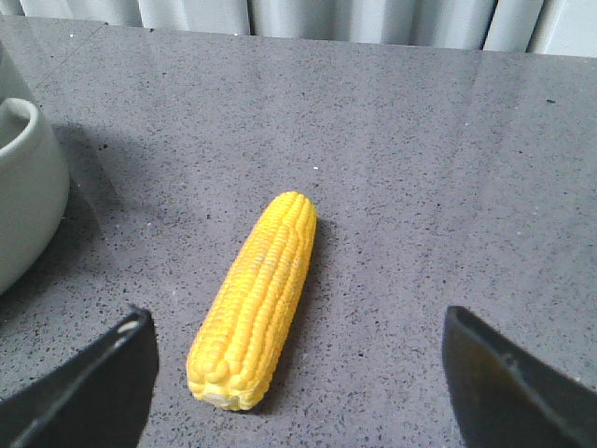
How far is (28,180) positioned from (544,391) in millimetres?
312

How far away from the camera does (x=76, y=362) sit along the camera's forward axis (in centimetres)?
7.8

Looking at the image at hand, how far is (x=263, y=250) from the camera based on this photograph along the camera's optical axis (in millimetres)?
288

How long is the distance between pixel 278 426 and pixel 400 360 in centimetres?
8.5

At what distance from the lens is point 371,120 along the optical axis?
0.468 m

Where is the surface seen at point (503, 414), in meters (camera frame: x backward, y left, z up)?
(-0.080, -0.035, -0.035)

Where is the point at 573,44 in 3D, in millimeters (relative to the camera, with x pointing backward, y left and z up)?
(-545, -321, 201)

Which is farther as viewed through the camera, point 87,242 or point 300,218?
point 87,242

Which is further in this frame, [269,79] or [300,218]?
[269,79]

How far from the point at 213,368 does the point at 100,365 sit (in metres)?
0.167

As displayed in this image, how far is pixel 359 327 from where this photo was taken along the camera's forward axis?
0.305 m

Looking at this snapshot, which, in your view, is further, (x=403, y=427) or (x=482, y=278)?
(x=482, y=278)

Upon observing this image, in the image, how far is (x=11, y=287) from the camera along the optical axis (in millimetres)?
330

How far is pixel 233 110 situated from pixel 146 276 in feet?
0.720

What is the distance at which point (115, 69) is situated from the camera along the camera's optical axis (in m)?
0.546

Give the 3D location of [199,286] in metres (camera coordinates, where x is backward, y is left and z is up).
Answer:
(-0.329, 0.074, -0.052)

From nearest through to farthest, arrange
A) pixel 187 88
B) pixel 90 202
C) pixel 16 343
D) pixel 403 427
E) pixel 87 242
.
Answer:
pixel 403 427 < pixel 16 343 < pixel 87 242 < pixel 90 202 < pixel 187 88

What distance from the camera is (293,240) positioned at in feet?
0.986

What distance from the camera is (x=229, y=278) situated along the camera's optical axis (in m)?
0.278

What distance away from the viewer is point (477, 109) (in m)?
0.478

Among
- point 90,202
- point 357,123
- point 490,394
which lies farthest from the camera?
point 357,123

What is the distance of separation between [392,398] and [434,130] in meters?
0.276

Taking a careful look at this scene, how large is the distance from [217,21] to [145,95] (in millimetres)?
165
